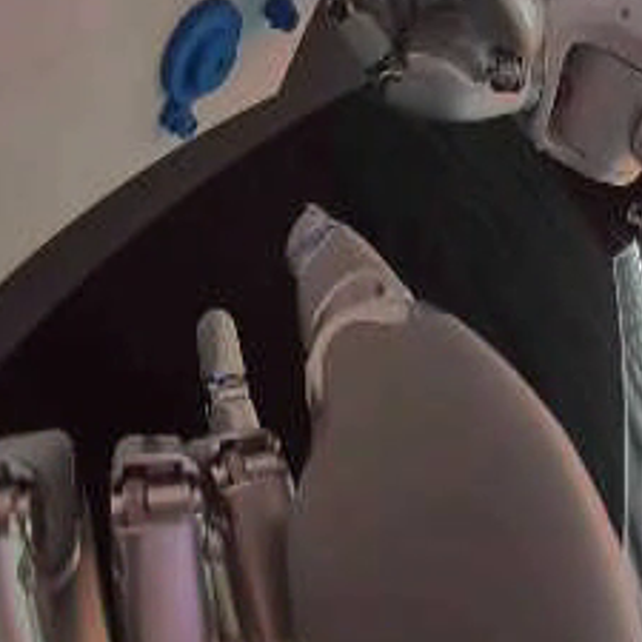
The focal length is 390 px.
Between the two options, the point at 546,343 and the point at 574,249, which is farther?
the point at 574,249

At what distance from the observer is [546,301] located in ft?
4.44

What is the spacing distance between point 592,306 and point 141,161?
197.8cm

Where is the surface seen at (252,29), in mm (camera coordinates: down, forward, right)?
(-180, 266, -51)

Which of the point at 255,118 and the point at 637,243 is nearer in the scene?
the point at 255,118

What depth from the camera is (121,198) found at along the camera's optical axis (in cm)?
28.5

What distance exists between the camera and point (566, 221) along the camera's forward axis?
1.80 meters

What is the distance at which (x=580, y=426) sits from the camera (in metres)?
1.20

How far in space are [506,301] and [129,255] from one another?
46.11 inches

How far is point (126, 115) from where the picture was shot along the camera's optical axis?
0.696 feet

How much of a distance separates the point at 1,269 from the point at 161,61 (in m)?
0.14

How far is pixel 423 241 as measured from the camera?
1.07m

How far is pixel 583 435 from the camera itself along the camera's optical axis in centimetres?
119.4

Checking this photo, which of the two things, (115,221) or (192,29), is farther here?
(115,221)

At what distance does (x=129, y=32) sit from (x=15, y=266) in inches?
5.01

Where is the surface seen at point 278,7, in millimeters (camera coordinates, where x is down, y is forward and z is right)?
(-188, 255, -31)

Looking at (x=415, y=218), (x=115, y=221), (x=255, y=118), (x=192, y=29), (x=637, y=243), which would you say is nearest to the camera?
(x=192, y=29)

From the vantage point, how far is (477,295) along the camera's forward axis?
3.667 feet

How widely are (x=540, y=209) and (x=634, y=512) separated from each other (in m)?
1.16

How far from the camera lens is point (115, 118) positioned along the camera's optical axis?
204 mm

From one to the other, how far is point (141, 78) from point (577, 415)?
1506mm

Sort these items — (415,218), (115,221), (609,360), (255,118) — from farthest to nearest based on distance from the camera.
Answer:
1. (609,360)
2. (415,218)
3. (255,118)
4. (115,221)

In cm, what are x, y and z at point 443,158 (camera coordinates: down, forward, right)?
(-48.1, 132.5, 43.8)
